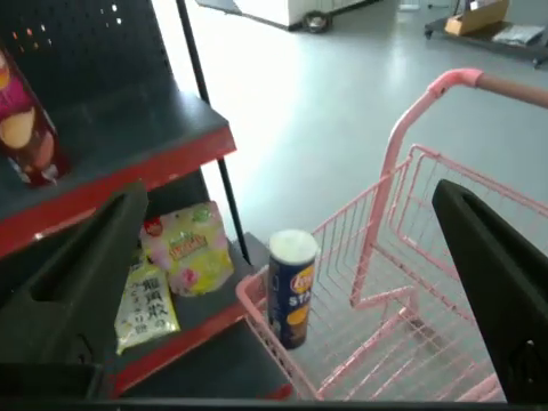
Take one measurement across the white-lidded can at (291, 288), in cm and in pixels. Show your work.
True span ≈ 6.6 cm
Edges: (267, 288), (310, 289)
Apparent span = sqrt((310 - 267)^2 + (289 - 288)^2) = 43 px
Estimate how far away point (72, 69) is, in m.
0.698
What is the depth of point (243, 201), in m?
1.941
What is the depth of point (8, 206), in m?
0.488
